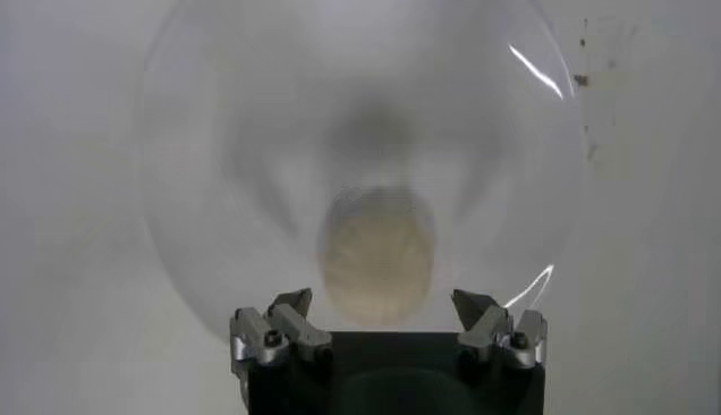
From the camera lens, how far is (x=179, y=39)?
0.249m

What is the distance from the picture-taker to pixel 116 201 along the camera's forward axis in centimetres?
25.7

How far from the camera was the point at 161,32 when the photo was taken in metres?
0.251

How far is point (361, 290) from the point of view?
11.05 inches

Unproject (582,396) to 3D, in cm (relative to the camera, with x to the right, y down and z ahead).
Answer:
(19.5, 16.5, 31.9)

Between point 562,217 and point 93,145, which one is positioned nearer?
point 93,145

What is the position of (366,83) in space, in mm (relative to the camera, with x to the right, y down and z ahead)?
(5, -90, 270)

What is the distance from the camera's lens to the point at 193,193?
26.0cm

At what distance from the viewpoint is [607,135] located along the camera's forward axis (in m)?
0.301

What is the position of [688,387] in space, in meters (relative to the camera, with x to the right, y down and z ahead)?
(0.302, 0.165, 0.334)

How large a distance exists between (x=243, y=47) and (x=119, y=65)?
0.084 metres

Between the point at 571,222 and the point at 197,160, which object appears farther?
the point at 571,222

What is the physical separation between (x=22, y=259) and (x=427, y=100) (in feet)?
0.996

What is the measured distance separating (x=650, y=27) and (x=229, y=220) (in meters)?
0.367

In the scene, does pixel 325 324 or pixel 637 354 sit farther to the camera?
pixel 637 354

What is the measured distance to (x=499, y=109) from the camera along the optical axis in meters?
0.283

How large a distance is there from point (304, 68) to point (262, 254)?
136 mm

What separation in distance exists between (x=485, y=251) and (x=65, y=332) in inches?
12.31

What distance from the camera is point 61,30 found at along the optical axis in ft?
0.804

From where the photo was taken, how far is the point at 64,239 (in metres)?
0.255

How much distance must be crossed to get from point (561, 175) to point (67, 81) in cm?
36.4
